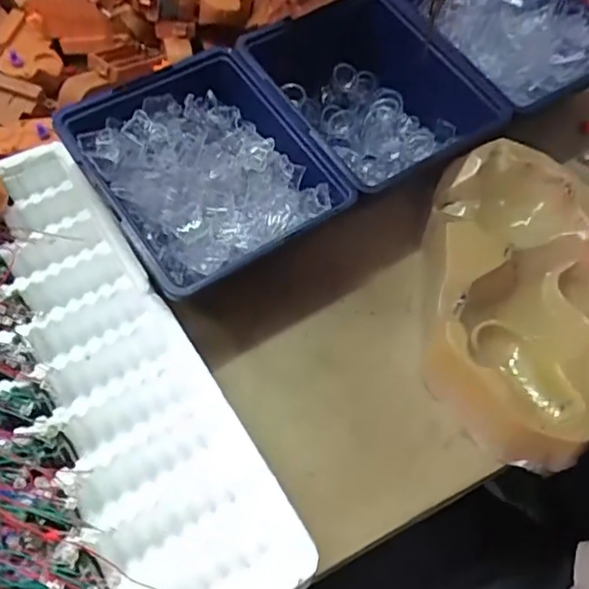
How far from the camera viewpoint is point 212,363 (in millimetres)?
382

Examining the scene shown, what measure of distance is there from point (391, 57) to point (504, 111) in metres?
0.115

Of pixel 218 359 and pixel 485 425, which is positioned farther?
pixel 218 359

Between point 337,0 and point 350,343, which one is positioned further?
point 337,0

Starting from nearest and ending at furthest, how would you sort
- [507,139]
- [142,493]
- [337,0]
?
[142,493], [507,139], [337,0]

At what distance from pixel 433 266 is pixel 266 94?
17.0 centimetres

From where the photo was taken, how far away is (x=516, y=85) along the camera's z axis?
0.478m

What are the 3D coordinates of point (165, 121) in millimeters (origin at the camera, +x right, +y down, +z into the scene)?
(-91, -121, 423)

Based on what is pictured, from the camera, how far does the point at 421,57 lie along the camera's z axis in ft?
1.624

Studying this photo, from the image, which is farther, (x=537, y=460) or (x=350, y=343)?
(x=350, y=343)

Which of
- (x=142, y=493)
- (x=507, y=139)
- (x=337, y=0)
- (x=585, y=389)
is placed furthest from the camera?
(x=337, y=0)

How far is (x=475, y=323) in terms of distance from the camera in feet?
1.252

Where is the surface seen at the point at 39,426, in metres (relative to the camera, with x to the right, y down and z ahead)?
(-0.139, 0.072, 0.318)

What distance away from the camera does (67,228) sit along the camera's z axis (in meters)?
0.400

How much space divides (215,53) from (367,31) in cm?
14.1

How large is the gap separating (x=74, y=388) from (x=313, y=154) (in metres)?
0.220

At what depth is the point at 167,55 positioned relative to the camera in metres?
0.494

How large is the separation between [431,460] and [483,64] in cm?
31.1

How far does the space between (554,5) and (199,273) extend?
15.26 inches

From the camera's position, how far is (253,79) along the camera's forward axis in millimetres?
441

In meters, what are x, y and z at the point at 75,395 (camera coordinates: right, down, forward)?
(-0.133, 0.061, 0.357)

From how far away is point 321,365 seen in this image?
15.07 inches

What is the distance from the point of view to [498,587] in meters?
0.393
